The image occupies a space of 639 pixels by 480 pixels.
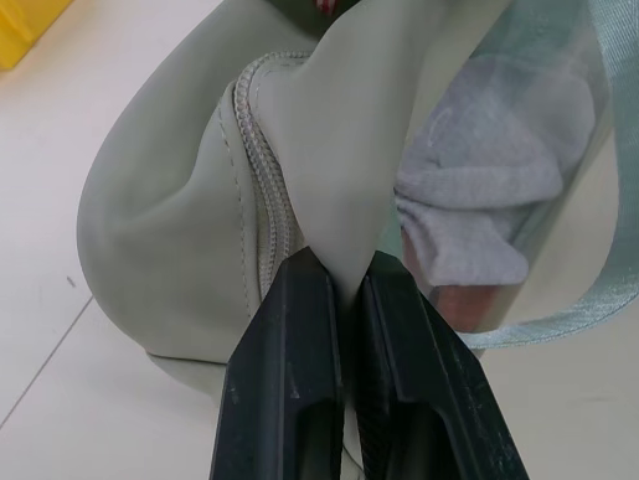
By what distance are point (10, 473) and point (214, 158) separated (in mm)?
222

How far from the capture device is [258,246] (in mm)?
104

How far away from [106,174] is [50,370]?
19.1 centimetres

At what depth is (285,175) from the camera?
0.090 meters

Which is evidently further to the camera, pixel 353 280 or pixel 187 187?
pixel 187 187

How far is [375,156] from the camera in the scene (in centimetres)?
8.4

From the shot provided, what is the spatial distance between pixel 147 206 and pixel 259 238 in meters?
0.026

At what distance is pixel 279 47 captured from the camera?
13.2cm

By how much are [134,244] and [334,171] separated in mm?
50

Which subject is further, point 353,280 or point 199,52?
point 199,52

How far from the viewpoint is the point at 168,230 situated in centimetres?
10.3

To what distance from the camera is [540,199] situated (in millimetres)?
213

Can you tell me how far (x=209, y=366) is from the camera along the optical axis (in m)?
0.134

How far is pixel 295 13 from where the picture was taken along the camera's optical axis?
14.0 cm

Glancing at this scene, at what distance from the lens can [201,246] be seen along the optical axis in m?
0.104

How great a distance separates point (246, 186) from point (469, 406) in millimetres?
58

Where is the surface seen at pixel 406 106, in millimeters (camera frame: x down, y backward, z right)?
(-25, -93, 16)

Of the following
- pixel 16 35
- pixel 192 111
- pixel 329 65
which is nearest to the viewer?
pixel 329 65

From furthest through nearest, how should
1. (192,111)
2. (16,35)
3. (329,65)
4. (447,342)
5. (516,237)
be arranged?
1. (16,35)
2. (516,237)
3. (192,111)
4. (329,65)
5. (447,342)

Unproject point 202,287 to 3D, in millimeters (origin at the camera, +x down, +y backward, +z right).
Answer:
(11, -111, -27)

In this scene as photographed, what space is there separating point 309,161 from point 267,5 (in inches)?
2.98

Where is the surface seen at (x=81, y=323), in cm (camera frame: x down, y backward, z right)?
(4.6, -26.4, -13.1)
